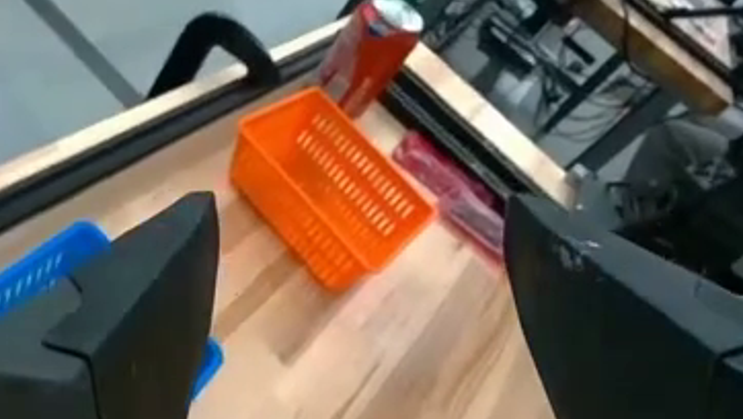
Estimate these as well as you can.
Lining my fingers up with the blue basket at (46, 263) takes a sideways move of 15.3 cm left.
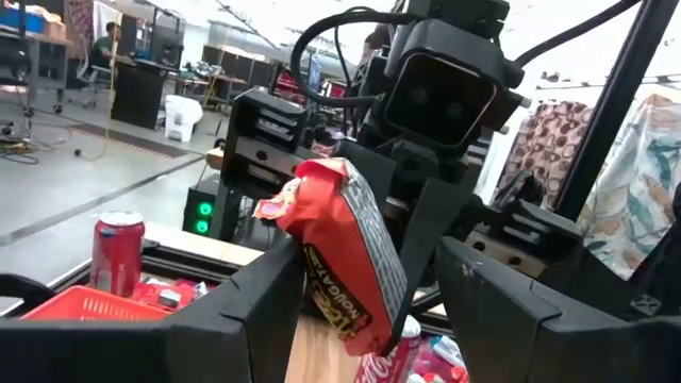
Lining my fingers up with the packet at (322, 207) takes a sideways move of 1.5 cm left.
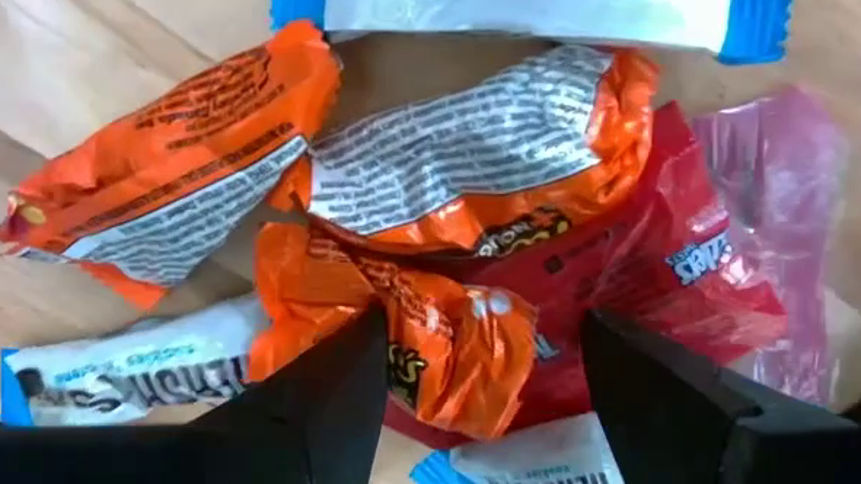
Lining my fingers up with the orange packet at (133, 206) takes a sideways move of 7.0 cm left.
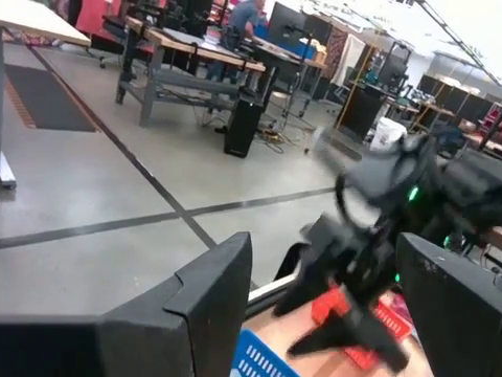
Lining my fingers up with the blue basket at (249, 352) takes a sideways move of 7.3 cm left.
